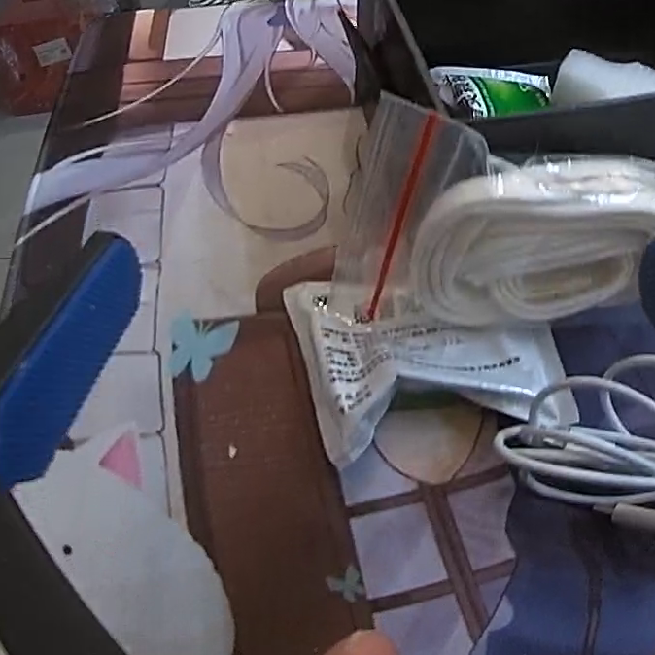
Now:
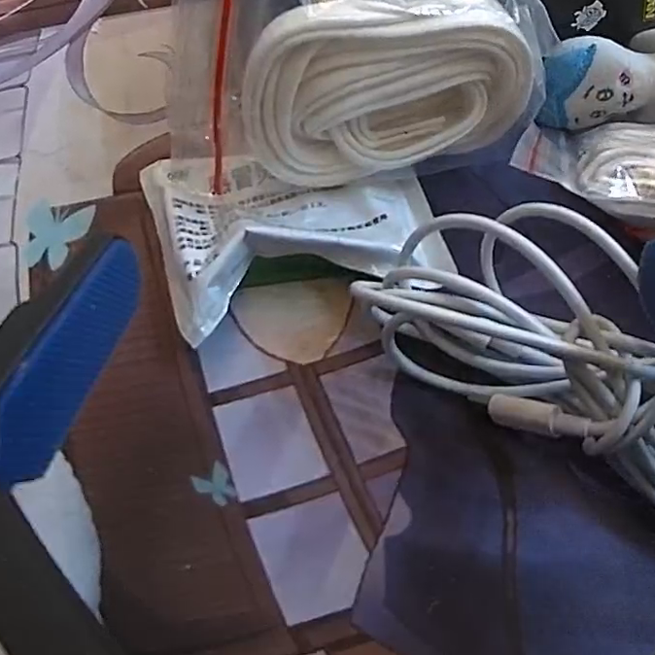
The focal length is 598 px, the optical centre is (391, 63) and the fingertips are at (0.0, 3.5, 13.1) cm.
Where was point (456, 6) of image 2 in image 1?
[621, 191]
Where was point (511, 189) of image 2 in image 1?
[632, 334]
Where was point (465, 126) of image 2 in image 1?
[609, 289]
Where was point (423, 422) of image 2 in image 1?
[532, 537]
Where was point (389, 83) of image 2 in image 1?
[550, 250]
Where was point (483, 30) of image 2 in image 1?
[644, 215]
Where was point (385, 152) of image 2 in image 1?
[533, 304]
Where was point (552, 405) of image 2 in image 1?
out of view
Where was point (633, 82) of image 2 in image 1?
out of view
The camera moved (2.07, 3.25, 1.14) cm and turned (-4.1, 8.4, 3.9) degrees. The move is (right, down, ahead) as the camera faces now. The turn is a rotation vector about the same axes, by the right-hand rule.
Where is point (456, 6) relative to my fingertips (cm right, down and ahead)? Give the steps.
Same point in image 1: (621, 191)
Lens distortion: large, but it has little effect on this depth
With the camera's turn undone = (621, 191) rotated by (4.1, -8.4, -3.9) degrees = (529, 130)
Parallax in y = 130 - 6 = 124 px
Pixels from centre = 130 - 63 = 67 px
Depth = (focal length · move down - pixels from centre · move ahead) / parallax = (598 · 3.25 - 67 · 1.14) / 124 = (1943.5 - 76.38) / 124 = 1867.12 / 124 = 15.1 cm
Right of the camera = (x - centre x) · depth / focal length = (456 - 391) · 15.1 / 598 = 1.6 cm
Down from the camera = (y - centre y) · depth / focal length = (6 - 63) · 15.1 / 598 = -1.4 cm
Offset = (right, down, depth) - fingertips = (1.6, -1.4, 15.1) - (0.0, 3.5, 13.1) = (1.6, -4.9, 2.0) cm
Would closing now pinch that exact spot? no
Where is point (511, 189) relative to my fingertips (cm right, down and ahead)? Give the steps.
Same point in image 1: (632, 334)
Lens distortion: too large to triangulate
Depth by eye ≈ 18.6 cm
Right of the camera ≈ 3.9 cm
Down from the camera ≈ 4.0 cm
Offset = (right, down, depth) - fingertips = (3.9, 4.0, 18.6) - (0.0, 3.5, 13.1) = (3.9, 0.5, 5.5) cm
Would closing now pinch that exact spot? no
